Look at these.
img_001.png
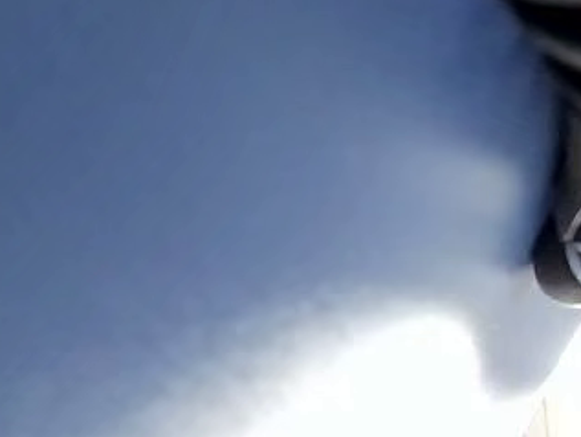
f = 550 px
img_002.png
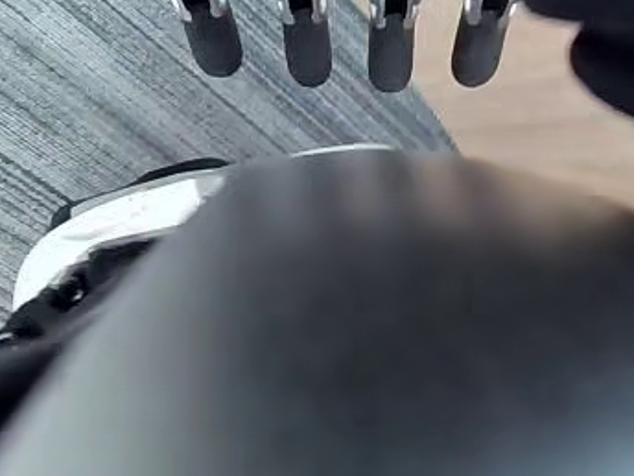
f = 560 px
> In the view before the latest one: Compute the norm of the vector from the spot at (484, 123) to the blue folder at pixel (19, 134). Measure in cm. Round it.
Taking depth into account, the spot at (484, 123) and the blue folder at pixel (19, 134) are 7 centimeters apart.
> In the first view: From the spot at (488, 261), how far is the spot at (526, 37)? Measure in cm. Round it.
distance from the spot at (488, 261) to the spot at (526, 37) is roughly 4 centimeters
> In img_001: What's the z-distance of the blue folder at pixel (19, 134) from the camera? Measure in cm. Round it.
From where the picture was taken, the blue folder at pixel (19, 134) is about 5 centimeters away.
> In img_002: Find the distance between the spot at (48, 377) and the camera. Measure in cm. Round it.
Relative to the camera, the spot at (48, 377) sits at a depth of 9 centimeters.
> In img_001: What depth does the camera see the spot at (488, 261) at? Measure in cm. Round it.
The camera's distance to the spot at (488, 261) comes out to 10 centimeters.
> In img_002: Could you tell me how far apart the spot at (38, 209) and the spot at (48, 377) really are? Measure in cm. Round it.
Taking depth into account, the spot at (38, 209) and the spot at (48, 377) are 54 centimeters apart.
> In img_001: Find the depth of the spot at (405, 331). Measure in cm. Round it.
The z-distance from the camera to the spot at (405, 331) is 10 centimeters.
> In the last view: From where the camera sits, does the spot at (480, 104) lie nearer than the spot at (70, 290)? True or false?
false
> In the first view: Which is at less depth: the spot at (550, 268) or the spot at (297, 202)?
Looking at the spot at (550, 268) and the spot at (297, 202), what sits nearer the lens is the spot at (297, 202).
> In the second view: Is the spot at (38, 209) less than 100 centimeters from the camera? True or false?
true
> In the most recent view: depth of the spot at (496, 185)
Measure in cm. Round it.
The spot at (496, 185) lies at roughly 8 centimeters from the camera.
